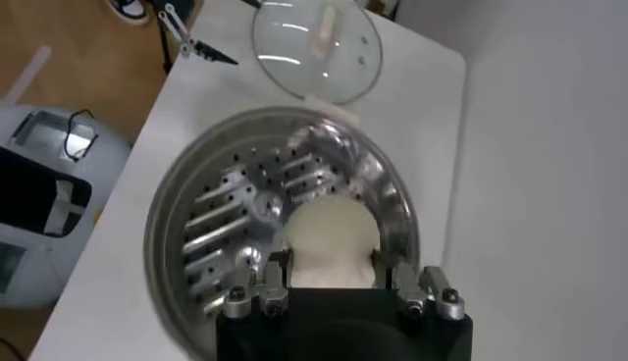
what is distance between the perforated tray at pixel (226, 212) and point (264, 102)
291 mm or so.

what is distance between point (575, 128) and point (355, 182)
324 mm or so.

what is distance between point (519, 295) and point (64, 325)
646 mm or so.

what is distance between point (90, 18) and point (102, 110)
424 mm or so.

